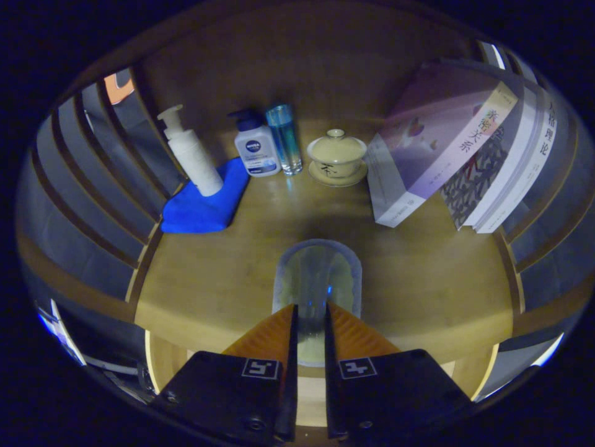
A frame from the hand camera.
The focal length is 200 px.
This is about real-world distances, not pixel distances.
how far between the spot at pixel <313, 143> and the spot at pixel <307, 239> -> roughly 161 mm
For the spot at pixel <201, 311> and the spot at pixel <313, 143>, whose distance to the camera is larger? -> the spot at pixel <313, 143>
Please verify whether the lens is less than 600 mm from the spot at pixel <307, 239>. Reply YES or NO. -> YES
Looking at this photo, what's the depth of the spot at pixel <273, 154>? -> roughly 295 mm
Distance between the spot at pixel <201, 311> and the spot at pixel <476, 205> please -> roughly 358 mm
